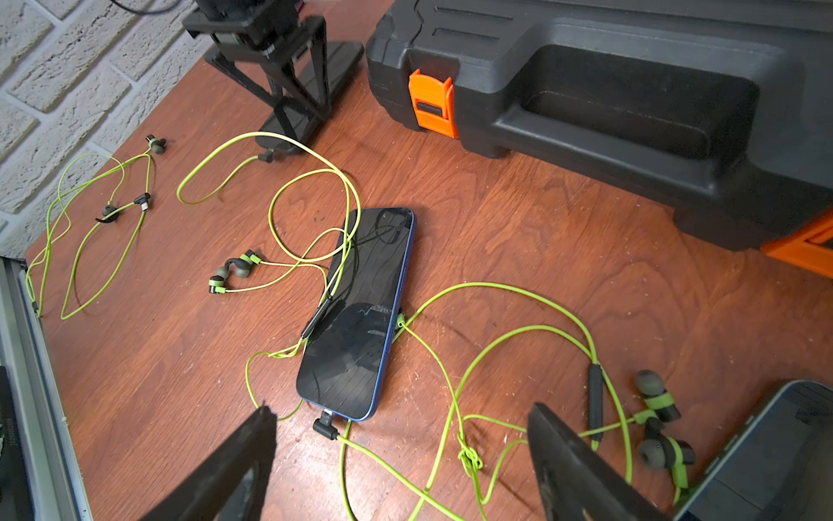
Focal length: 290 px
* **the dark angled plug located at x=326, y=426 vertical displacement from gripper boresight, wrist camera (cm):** down 9
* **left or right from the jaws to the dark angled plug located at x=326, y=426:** left
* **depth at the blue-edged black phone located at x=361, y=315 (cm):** 21
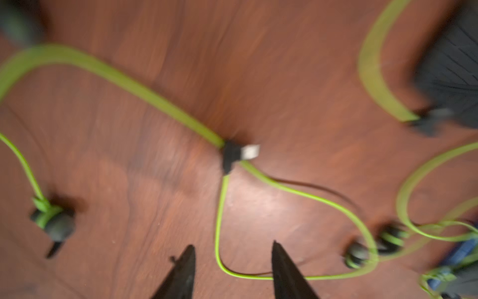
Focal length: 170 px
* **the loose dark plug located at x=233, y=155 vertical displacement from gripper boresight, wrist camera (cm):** up 4
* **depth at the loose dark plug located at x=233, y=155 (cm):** 10
